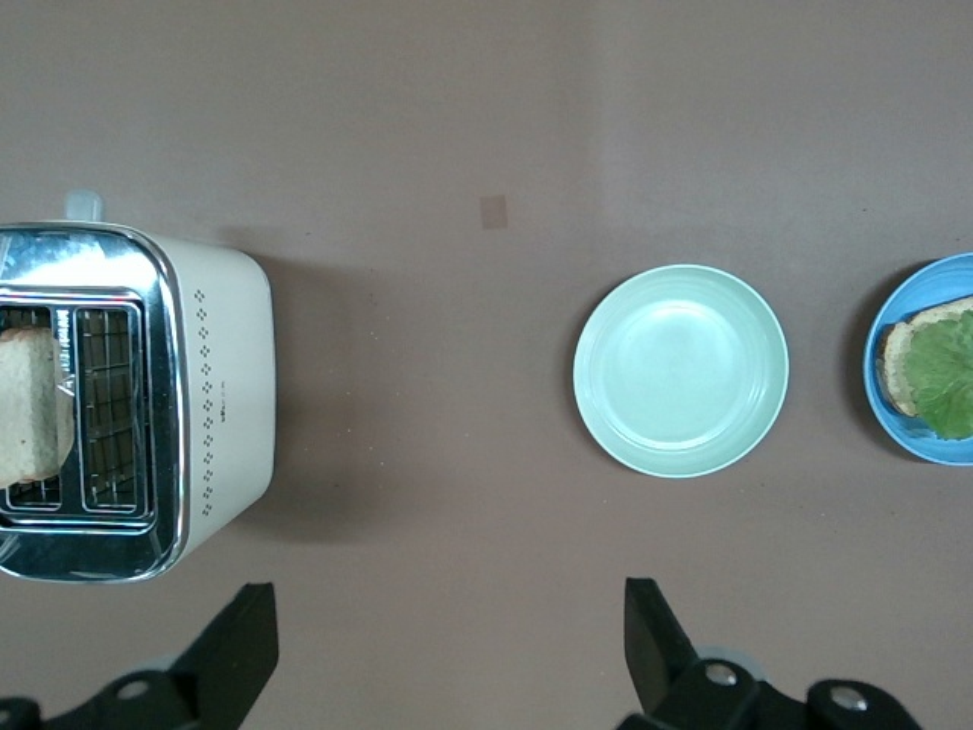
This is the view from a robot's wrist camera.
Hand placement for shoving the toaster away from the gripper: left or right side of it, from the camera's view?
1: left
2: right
2
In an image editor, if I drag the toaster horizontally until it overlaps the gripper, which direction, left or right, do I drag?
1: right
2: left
1
